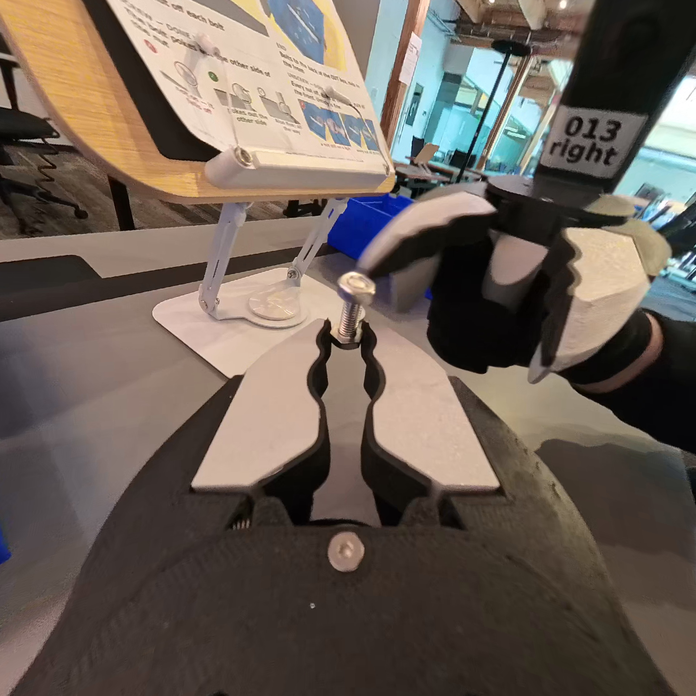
What's the length of the vector from the silver bolt at (351, 314) to the hex nut at (346, 342) in metres? Answer: 0.012
What's the length of the vector from point (5, 222) to the instruction sheet at (244, 94) in metres? Answer: 2.630
What's the length of the vector from point (640, 522) to point (343, 59) in metres? Answer: 0.544
